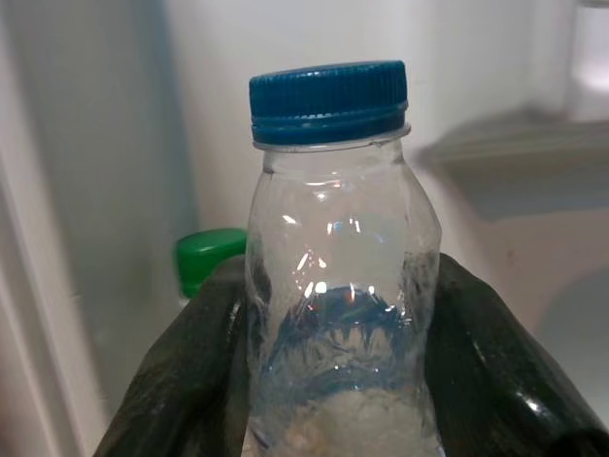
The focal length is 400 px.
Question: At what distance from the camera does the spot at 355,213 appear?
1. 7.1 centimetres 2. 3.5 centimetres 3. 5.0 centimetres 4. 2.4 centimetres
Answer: 1

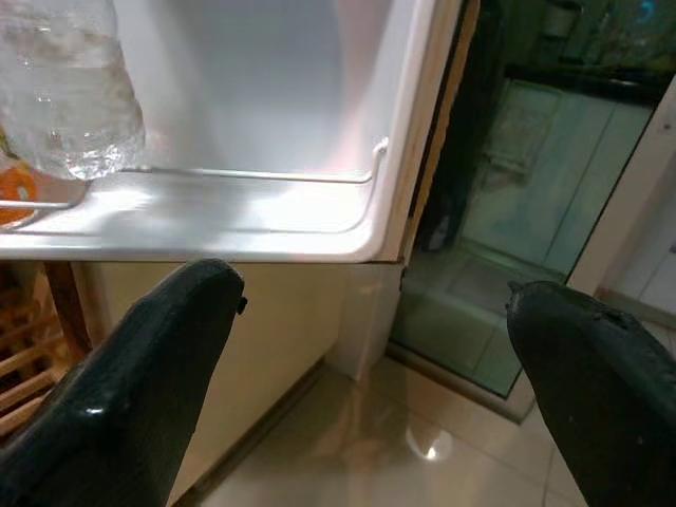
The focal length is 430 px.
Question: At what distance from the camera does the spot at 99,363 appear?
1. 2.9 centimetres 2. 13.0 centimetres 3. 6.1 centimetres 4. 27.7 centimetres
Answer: 3

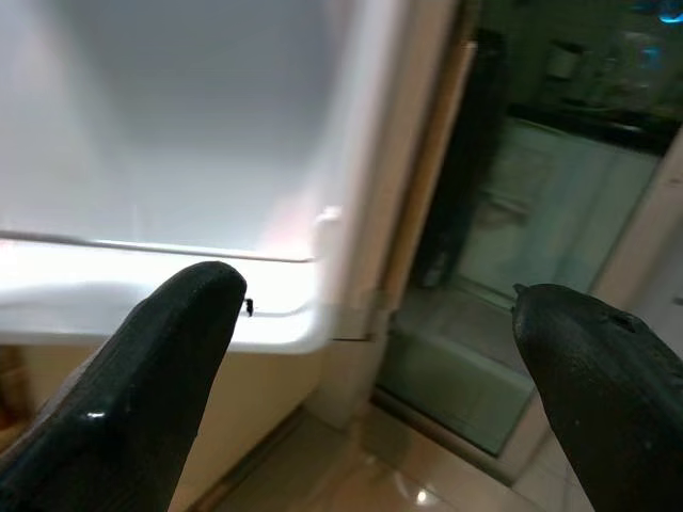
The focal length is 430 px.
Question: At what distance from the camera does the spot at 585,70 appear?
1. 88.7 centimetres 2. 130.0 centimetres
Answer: 1

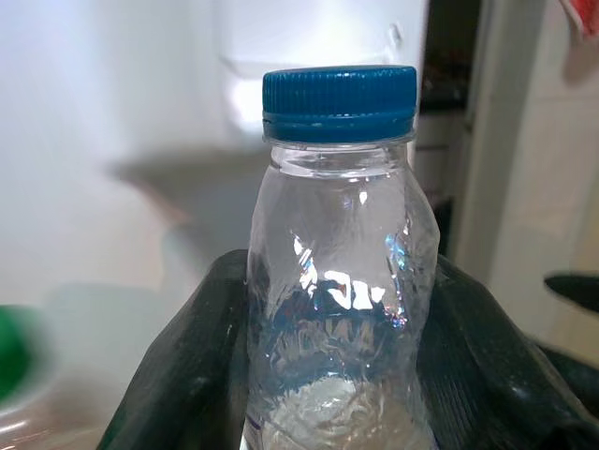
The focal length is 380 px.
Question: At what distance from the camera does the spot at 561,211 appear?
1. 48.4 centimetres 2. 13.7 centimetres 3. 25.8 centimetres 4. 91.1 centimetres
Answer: 4

